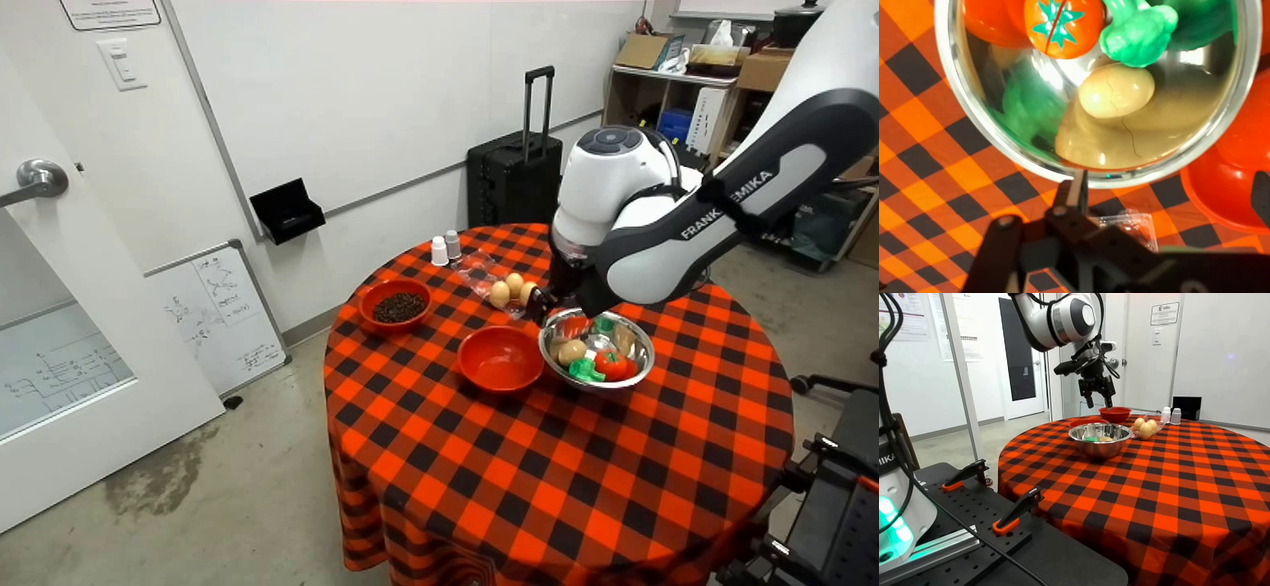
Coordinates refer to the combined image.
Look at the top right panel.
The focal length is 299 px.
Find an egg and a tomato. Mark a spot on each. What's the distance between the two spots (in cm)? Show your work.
Egg: at (1118, 90), depth ≈ 23.6 cm
Tomato: at (1085, 35), depth ≈ 22.1 cm
Offset in the image plane ≈ 4.6 cm
Depth offset = 23.6 − 22.1 = 1.5 cm
Straight-line distance = √(offset in the image plane² + depth offset²) = √(4.6² + 1.5²) = 4.8 cm
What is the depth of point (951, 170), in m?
0.35
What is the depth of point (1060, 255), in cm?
11.6
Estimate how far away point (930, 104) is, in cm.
30.4
